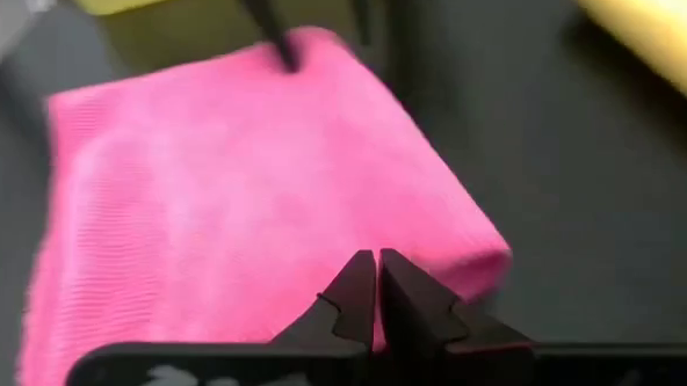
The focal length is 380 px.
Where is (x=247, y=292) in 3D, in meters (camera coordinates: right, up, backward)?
(-0.033, -0.034, -0.127)

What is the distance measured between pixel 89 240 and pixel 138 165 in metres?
0.039

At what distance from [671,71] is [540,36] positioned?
5.8cm

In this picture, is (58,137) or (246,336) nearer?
(246,336)

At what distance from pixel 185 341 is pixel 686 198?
17.0 centimetres

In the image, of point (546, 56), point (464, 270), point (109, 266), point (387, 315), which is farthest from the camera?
point (546, 56)

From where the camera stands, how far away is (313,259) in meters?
0.129

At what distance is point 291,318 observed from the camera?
0.119m

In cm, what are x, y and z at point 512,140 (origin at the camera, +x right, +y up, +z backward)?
(6.6, 2.0, -14.9)

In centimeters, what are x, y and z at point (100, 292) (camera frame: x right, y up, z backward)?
(-9.2, -3.8, -13.9)

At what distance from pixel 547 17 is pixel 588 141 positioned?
0.081m

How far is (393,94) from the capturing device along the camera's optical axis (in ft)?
0.586

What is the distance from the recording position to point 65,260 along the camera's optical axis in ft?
0.486

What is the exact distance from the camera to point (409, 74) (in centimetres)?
18.4

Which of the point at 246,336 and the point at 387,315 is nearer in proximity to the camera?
the point at 387,315

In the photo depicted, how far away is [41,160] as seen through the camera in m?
0.207

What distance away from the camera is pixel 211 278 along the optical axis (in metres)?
0.133

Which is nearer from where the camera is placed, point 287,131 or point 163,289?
point 163,289

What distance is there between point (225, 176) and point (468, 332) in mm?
123

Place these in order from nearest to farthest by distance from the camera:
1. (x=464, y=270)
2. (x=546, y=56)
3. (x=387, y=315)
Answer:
(x=387, y=315)
(x=464, y=270)
(x=546, y=56)

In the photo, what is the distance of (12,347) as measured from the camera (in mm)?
140

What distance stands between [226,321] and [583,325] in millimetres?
109

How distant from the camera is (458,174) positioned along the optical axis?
0.477ft
